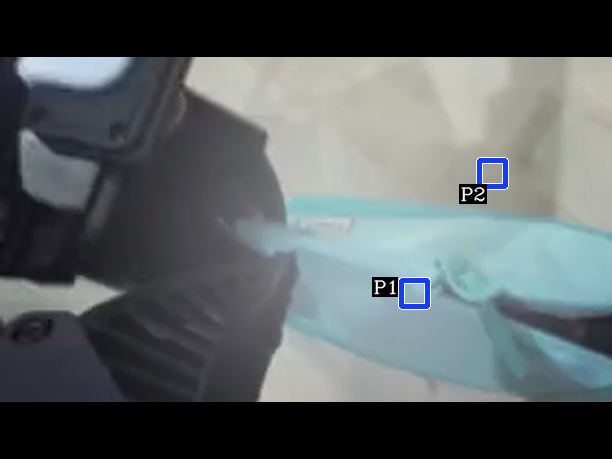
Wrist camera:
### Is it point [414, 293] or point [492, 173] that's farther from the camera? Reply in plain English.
Point [492, 173], I'd say.

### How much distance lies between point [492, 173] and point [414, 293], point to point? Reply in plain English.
Straight line: 4.6 inches.

